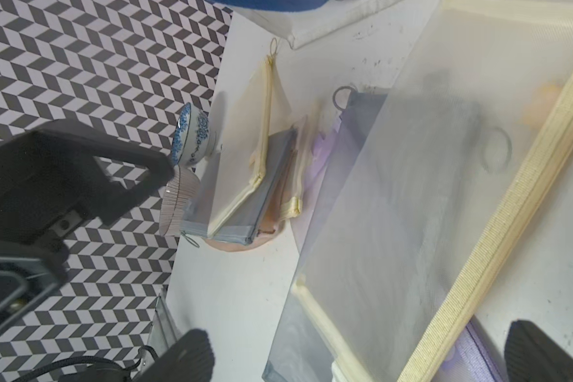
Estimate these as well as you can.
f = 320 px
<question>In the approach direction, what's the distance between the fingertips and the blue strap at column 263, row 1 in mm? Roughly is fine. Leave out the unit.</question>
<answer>231</answer>
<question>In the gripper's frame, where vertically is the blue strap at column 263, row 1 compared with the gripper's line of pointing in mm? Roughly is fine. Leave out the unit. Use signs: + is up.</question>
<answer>+75</answer>
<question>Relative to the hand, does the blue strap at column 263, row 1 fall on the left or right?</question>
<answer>left</answer>
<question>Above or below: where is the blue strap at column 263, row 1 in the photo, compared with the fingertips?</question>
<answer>above</answer>
